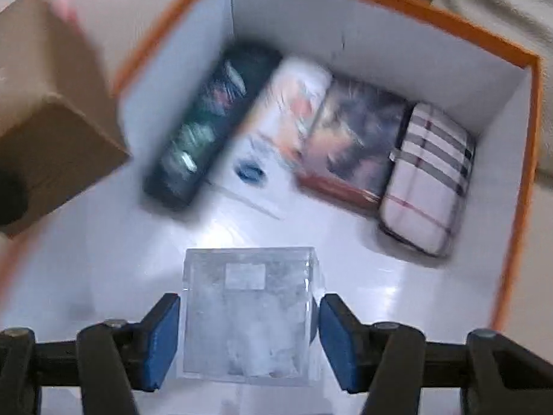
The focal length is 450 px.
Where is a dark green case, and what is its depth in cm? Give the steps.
Position in the image: (212, 128)
Opposite edges: (186, 107), (233, 136)
Span in pixels = √((233 − 186)² + (136 − 107)²) = 55 px
Actual span ≈ 4.0 cm
Distance from the camera = focal length × actual span ÷ span in pixels = 450 × 4.0 ÷ 55 = 32.7 cm
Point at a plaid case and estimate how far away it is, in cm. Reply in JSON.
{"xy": [429, 176], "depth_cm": 29.9}
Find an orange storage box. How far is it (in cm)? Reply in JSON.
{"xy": [517, 176], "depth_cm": 21.9}
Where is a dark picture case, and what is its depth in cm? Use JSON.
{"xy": [351, 146], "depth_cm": 30.9}
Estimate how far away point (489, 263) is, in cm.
21.7
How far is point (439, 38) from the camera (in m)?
0.271
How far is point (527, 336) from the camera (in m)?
0.265
